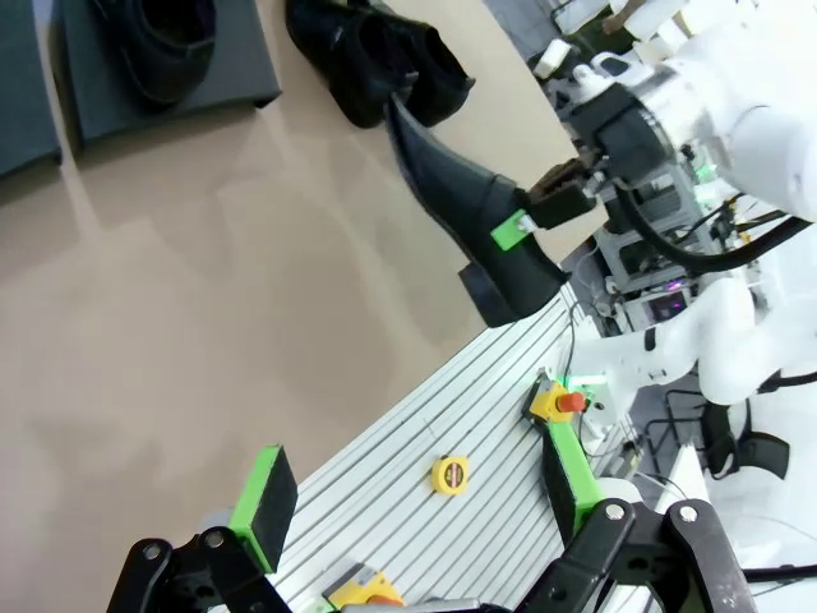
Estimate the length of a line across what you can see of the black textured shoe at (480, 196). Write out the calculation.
Real span ≈ 8.4 cm
Opposite edges: (437, 221), (511, 180)
Apparent span = sqrt((511 - 437)^2 + (221 - 180)^2) = 85 px
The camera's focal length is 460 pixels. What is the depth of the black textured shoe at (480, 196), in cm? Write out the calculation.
Distance = focal length * real span / apparent span = 460 * 8.4 / 85 = 45.5 cm
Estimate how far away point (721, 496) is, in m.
2.66
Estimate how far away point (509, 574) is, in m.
0.74
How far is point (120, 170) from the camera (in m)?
0.38
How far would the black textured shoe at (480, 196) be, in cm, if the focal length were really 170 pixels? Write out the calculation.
Distance = focal length * real span / apparent span = 170 * 8.4 / 85 = 16.8 cm
